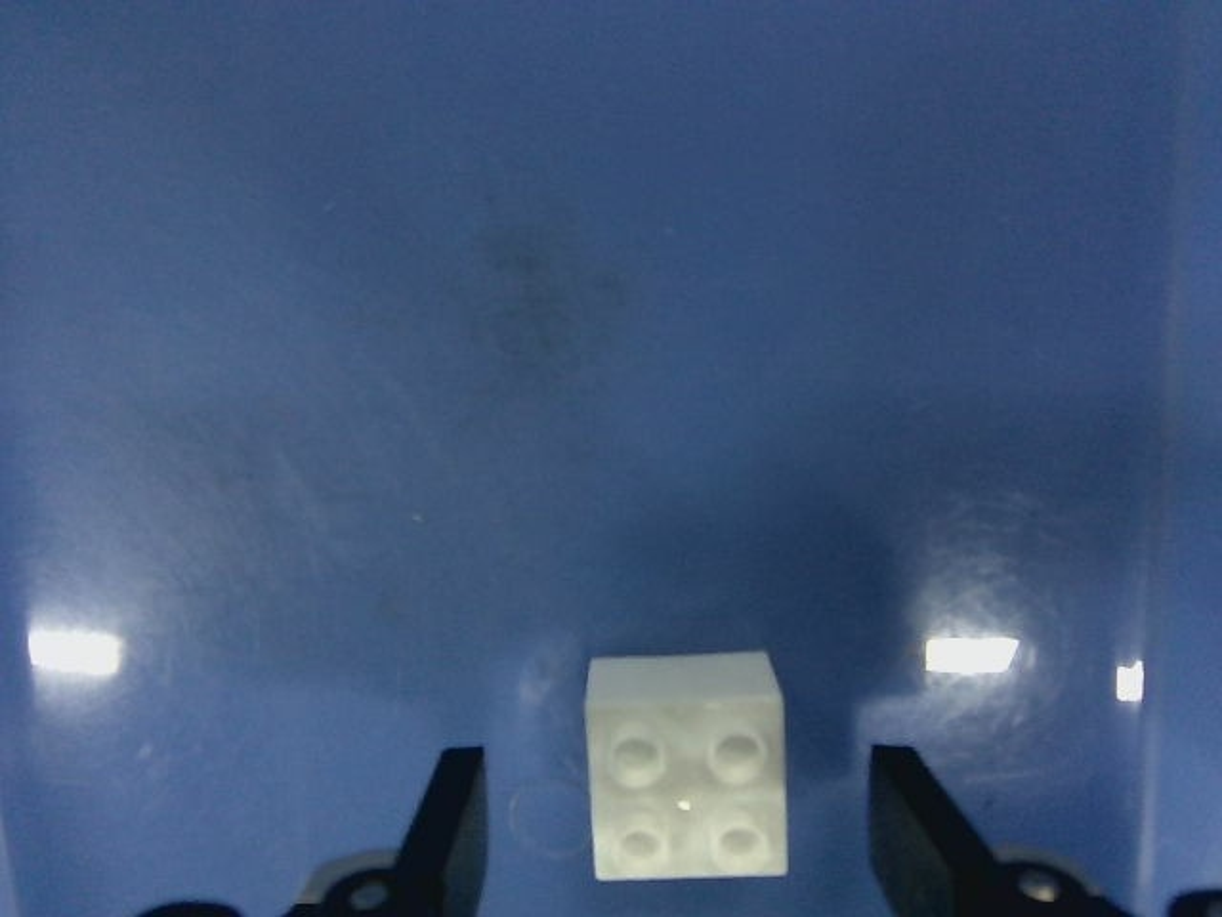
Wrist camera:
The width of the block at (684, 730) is 3 centimetres.
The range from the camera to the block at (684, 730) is 15 centimetres.
